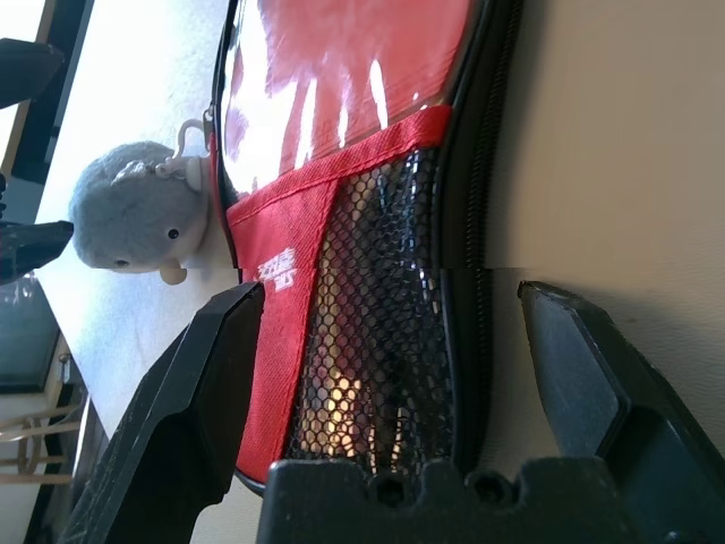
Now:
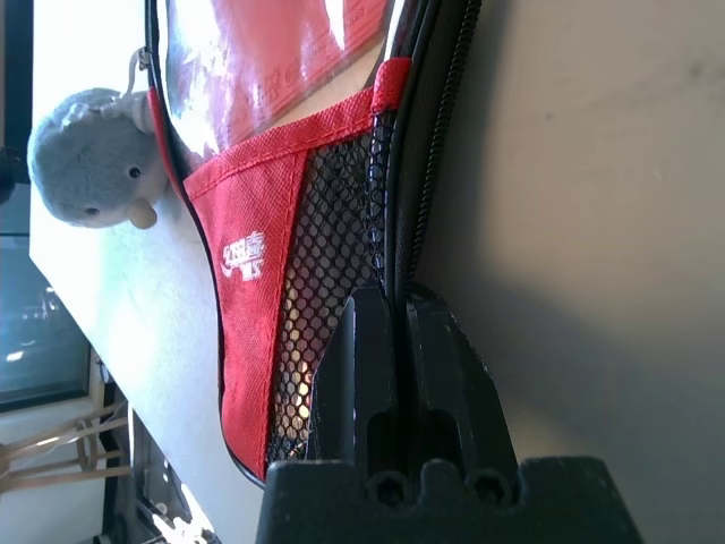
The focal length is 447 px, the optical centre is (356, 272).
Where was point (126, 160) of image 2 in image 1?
[168, 221]
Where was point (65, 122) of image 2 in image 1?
[118, 176]
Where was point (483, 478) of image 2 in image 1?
on the gripper
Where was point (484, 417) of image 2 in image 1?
on the gripper
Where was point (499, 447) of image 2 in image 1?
on the gripper
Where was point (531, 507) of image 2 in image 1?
on the gripper
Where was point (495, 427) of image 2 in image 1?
on the gripper
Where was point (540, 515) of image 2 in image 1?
on the gripper
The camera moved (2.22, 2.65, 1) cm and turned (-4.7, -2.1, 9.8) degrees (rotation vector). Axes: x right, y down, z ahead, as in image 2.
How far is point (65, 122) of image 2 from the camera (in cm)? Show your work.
Match in image 1: (118, 176)
Lens distortion: small
Without the rotation = (118, 176) rotated by (4.7, 2.1, -9.8) degrees = (119, 180)
Parallax in y = 180 - 122 = 58 px
Pixels from centre = 180 - 272 = -92 px
Depth = (focal length * move down - pixels from centre * move ahead) / parallax = (447 * 2.65 - (-92) * 1) / 58 = (1184.55 - (-92)) / 58 = 1276.55 / 58 = 22.0 cm
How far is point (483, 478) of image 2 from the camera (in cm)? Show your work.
Match in image 1: it moves with the camera, so can't triangulate
Depth ≈ 6.2 cm
